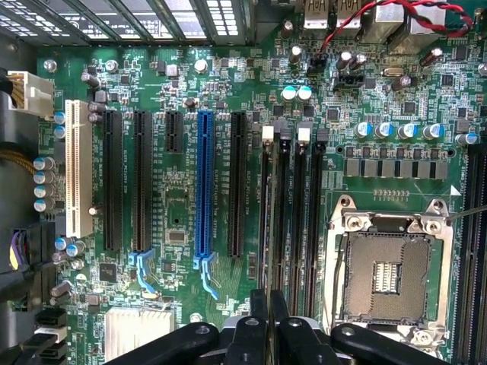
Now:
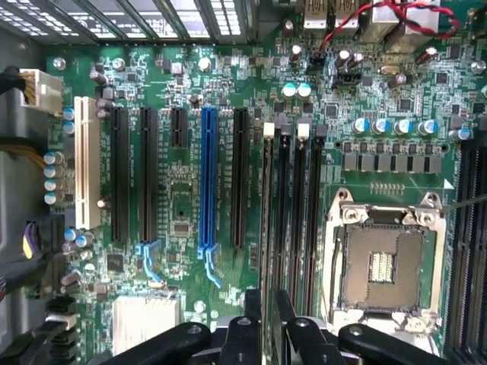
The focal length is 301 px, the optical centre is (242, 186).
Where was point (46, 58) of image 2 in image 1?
[36, 60]
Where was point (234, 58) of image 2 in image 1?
[232, 59]
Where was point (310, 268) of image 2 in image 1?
[311, 278]
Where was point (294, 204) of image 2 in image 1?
[294, 212]
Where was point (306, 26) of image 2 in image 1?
[306, 26]
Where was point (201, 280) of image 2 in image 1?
[197, 291]
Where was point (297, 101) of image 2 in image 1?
[297, 104]
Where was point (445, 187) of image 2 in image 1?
[452, 193]
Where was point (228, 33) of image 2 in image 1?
[225, 33]
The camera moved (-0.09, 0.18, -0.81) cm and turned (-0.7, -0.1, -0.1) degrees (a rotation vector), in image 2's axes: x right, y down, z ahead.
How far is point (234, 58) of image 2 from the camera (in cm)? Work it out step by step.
Same point in image 1: (232, 59)
Lens distortion: small
Without the rotation = (232, 59) rotated by (0.7, 0.1, 0.1) degrees = (233, 55)
Disparity in y = 55 - 58 = -3 px, too small to triangulate
Depth by eye ≈ 19.6 cm
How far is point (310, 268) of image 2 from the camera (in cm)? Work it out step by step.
Same point in image 1: (311, 278)
Lens distortion: small
Without the rotation = (311, 278) rotated by (0.7, 0.1, 0.1) degrees = (311, 274)
Disparity in y = 274 - 268 = 6 px, too small to triangulate
Depth by eye ≈ 20.0 cm
